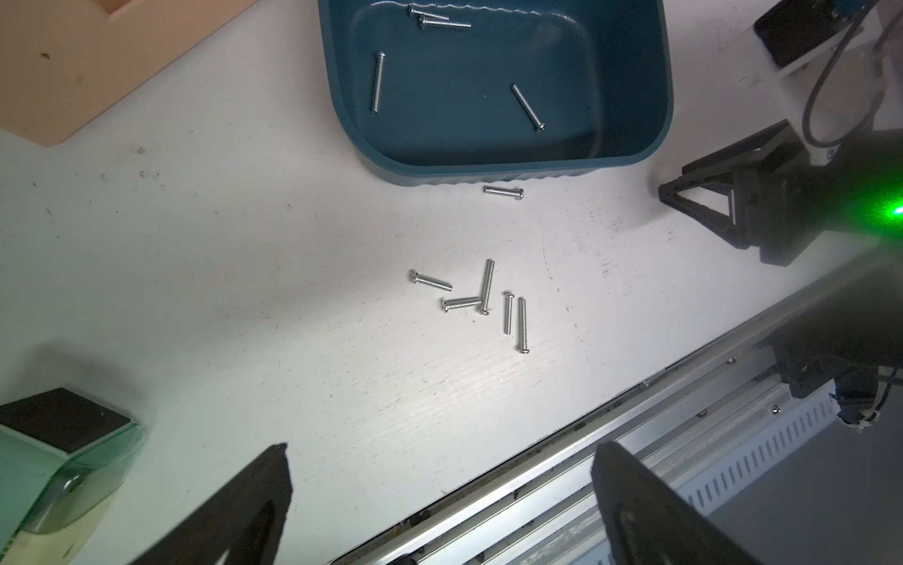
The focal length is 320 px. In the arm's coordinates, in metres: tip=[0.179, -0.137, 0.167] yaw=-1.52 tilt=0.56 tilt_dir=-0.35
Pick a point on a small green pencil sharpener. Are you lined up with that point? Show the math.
Small green pencil sharpener: at (70, 446)
Spot straight below the gripper: (399, 357)
Gap right in the image ≈ -0.175 m
Gap up in the image ≈ -0.026 m
Image right, in the arm's axes = (cos(yaw), sin(yaw)) = (cos(-1.52), sin(-1.52)) = (0.051, -0.999)
Image up, in the arm's axes = (-sin(yaw), cos(yaw)) = (0.999, 0.051)
Move = gap right · image right + gap up · image up = -0.175 · (0.051, -0.999) + (-0.026) · (0.999, 0.051) = (-0.035, 0.173) m
Goal = tip + move = (0.179, -0.137) + (-0.035, 0.173) = (0.144, 0.036) m
Distance to move = √((-0.035)² + 0.173²) = 0.177 m
Lined up (within 0.02 m)? 0.177 ≥ 0.02, so no
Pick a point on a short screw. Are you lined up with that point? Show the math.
Short screw: at (509, 297)
Spot straight below the gripper: (399, 357)
Gap right in the image ≈ 0.092 m
Gap up in the image ≈ 0.043 m
Image right, in the arm's axes = (cos(yaw), sin(yaw)) = (cos(-1.52), sin(-1.52)) = (0.051, -0.999)
Image up, in the arm's axes = (-sin(yaw), cos(yaw)) = (0.999, 0.051)
Move = gap right · image right + gap up · image up = 0.092 · (0.051, -0.999) + 0.043 · (0.999, 0.051) = (0.048, -0.090) m
Goal = tip + move = (0.179, -0.137) + (0.048, -0.090) = (0.227, -0.227) m
Distance to move = √(0.048² + (-0.090)²) = 0.102 m
Lined up (within 0.02 m)? 0.102 ≥ 0.02, so no
